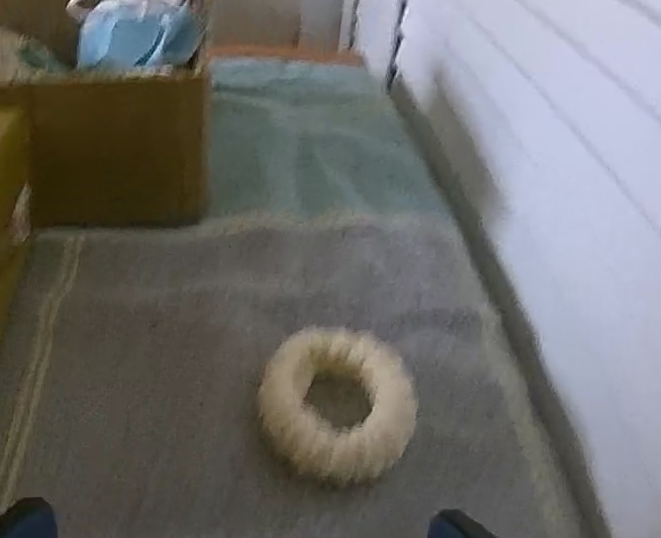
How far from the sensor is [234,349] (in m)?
0.216

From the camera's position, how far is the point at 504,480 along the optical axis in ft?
0.634

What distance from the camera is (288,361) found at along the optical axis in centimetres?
19.7

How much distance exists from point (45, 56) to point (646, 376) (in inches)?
9.87

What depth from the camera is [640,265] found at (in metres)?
0.195

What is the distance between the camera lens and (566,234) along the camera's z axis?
9.55 inches

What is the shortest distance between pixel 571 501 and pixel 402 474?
0.053 m

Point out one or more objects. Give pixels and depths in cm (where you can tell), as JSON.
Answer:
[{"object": "cream ring", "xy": [334, 406]}, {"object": "cardboard box", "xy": [110, 141], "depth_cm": 25.0}]

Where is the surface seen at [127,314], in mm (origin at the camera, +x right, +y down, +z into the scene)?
(-64, 14, 227)

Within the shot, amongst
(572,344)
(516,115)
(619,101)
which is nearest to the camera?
(619,101)

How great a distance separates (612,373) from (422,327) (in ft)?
0.207

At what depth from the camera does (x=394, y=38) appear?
19.35 inches

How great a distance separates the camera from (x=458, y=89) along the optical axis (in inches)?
14.26

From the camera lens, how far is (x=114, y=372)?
0.207 meters

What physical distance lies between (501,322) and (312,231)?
0.252 ft

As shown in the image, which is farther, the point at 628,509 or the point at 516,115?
the point at 516,115

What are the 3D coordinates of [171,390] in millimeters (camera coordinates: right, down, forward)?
(-44, 34, 202)

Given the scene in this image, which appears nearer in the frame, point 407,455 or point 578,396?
point 407,455
